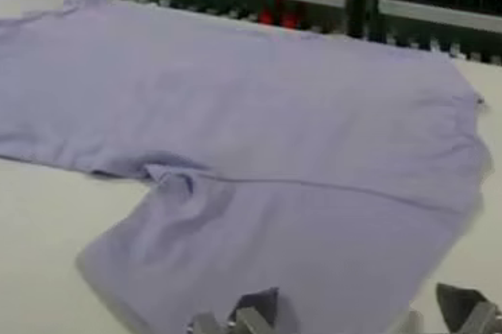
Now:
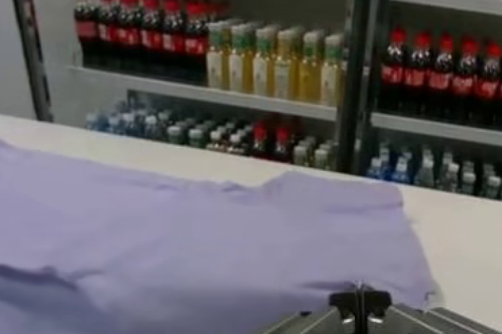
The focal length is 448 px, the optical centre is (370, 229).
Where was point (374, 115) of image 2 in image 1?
[382, 0]
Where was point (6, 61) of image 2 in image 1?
out of view
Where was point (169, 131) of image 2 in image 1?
hidden
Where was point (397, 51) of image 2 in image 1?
out of view
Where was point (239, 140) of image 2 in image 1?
hidden
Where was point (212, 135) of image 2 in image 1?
hidden
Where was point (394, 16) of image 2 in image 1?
out of view
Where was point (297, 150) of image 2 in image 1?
hidden
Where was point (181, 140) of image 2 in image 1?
hidden
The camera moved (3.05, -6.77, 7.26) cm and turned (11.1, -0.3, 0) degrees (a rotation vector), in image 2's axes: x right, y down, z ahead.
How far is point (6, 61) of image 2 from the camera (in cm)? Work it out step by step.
Same point in image 1: out of view, so can't triangulate
Depth ≈ 209.2 cm
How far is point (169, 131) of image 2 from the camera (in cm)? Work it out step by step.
Same point in image 1: hidden, so can't triangulate
Depth ≈ 149.4 cm
